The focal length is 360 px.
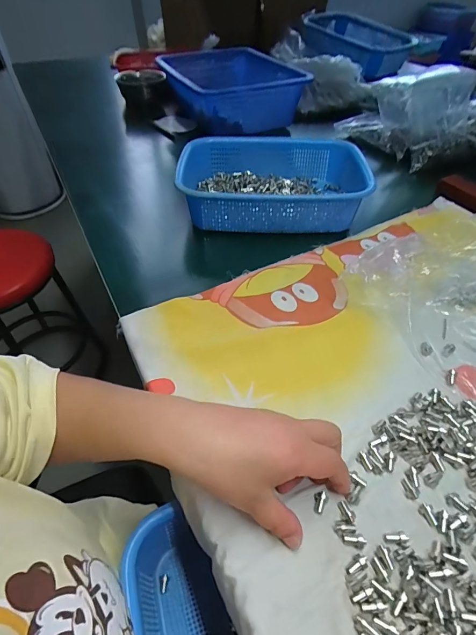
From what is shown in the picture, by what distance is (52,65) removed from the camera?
140.6 cm

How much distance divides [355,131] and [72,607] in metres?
0.85

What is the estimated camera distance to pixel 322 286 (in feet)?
1.51

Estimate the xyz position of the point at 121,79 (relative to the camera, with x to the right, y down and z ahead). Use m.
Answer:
(-0.317, -0.647, 0.985)

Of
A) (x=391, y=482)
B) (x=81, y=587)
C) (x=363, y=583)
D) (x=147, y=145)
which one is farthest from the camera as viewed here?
(x=147, y=145)

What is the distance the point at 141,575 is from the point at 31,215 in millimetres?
2276

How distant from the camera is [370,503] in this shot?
11.15 inches

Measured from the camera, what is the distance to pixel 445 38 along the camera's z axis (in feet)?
6.45

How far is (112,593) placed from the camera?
23.7 cm

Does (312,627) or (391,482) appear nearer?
(312,627)

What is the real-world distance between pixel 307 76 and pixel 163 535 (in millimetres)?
798

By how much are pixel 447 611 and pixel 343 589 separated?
0.07 meters

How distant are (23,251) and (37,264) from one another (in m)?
0.07

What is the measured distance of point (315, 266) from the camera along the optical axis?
0.49m

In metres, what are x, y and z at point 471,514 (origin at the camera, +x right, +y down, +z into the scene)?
(0.177, 0.150, 0.274)

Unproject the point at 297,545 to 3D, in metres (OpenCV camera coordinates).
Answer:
(0.042, 0.162, 0.257)

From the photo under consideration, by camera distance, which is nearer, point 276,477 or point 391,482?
point 276,477

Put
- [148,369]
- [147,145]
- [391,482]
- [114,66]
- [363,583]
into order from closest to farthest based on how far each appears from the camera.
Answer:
[363,583] < [391,482] < [148,369] < [147,145] < [114,66]

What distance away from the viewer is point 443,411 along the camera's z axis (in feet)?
1.09

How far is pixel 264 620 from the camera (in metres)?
0.24

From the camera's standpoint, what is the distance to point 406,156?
0.69 meters

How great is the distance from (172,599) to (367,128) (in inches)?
33.64
